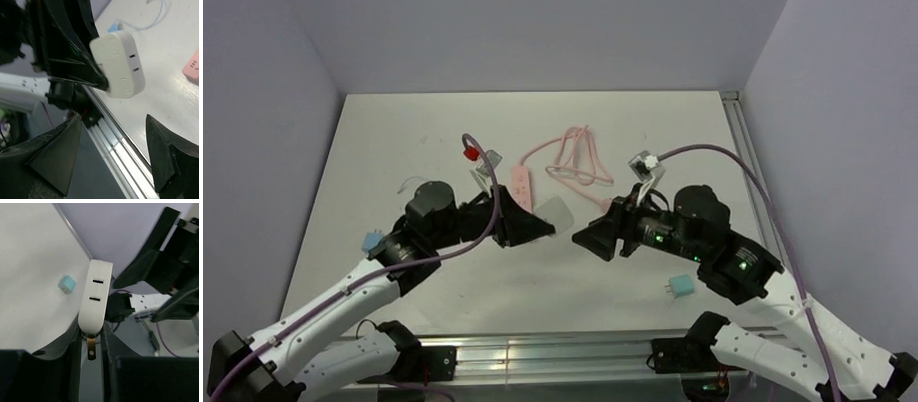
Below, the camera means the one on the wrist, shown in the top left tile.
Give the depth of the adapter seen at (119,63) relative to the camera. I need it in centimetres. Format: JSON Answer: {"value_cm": 16.1}
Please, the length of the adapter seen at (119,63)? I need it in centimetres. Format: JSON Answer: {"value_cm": 6.4}
